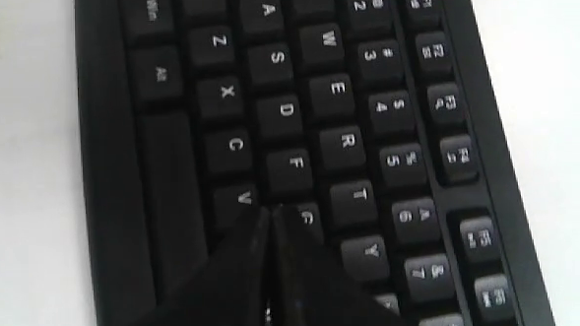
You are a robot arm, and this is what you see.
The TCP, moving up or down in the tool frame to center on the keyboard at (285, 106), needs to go 0.024 m up.
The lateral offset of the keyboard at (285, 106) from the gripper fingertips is 0.006 m right.
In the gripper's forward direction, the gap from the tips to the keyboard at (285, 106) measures 0.055 m.
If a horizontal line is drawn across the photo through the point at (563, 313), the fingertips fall above it.
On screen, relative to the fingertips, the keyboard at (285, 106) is higher.
